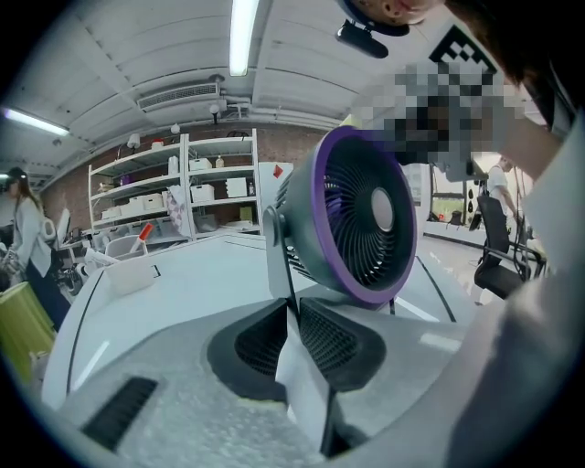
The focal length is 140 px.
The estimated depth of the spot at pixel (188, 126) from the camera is 180.0 centimeters.
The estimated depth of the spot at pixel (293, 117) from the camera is 213.9 centimeters.
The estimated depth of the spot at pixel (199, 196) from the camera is 160.1 centimeters.
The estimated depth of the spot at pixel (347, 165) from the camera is 10.9 centimeters.
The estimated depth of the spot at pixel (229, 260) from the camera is 32.1 centimeters.
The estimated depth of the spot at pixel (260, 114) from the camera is 197.5 centimeters.
